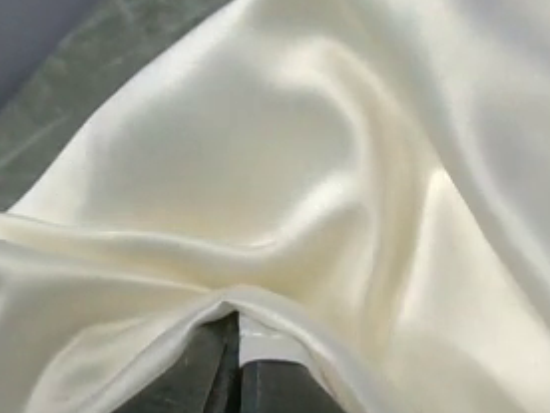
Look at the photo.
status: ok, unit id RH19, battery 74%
Does the camera see point (106, 296) at a greater distance than point (393, 28)? nope
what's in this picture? a shiny cream-colored cloth is bunched up over a dark greenish-grey surface, with dark gripper fingers at the bottom edge.
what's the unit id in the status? the unit id is RH19.
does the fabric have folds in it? yes, it has several soft folds.
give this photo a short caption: gripper at a glossy piece of fabric
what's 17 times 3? it's 51
Is point (12, 120) set back farther from the camera than point (497, 236)? yep
Can you tell how far the satin pillowcase @ (222, 144) is from the camera? Tell me briefly. Close to 0.228 m.
